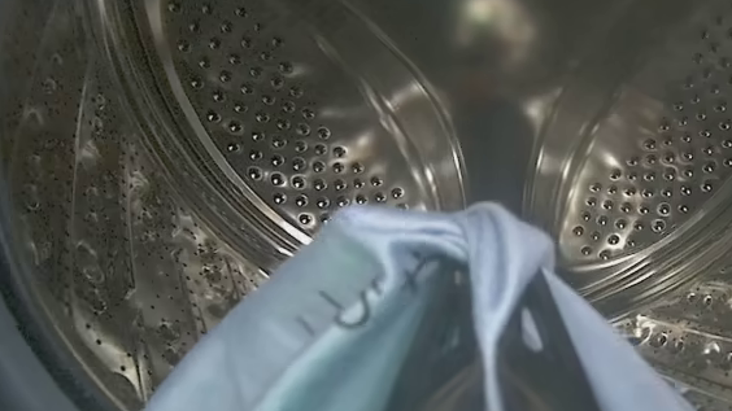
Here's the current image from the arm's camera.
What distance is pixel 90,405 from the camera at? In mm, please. Approx. 237 mm.
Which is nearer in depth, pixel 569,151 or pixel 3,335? Pixel 3,335.
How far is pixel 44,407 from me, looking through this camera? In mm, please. Approx. 222 mm.
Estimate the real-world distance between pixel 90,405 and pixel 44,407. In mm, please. Approx. 17 mm.
